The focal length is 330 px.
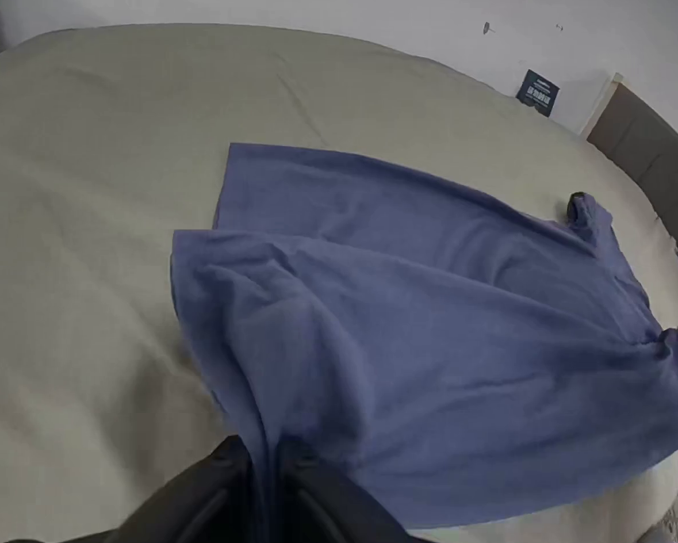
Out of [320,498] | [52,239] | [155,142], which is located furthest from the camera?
[155,142]

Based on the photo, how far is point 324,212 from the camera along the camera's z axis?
254 millimetres

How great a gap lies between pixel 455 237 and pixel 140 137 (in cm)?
31.9

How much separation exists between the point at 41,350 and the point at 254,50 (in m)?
0.623

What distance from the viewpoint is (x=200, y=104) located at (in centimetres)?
33.9

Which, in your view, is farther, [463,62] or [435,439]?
[463,62]

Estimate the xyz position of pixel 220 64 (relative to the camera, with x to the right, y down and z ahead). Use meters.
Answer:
(-0.173, -0.346, 0.445)

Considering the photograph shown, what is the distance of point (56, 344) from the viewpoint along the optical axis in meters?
0.143

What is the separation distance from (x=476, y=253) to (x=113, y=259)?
0.948 feet

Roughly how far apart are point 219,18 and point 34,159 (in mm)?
841

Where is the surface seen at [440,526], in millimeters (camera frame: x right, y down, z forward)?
(71, 150, 155)

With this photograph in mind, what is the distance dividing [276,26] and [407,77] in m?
0.490

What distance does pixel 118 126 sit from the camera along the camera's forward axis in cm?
28.0

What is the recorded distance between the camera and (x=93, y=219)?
7.97 inches

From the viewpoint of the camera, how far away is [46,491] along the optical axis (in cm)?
9.5

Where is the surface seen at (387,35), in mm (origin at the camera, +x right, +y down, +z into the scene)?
(190, -737, 865)

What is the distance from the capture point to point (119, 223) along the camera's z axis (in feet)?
0.680

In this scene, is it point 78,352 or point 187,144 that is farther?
point 187,144

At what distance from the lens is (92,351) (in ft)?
0.492

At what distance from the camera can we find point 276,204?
0.249m

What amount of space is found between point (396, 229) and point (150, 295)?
190 mm

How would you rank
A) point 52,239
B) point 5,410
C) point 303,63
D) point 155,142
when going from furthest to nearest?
point 303,63, point 155,142, point 52,239, point 5,410

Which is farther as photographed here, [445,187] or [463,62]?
[463,62]
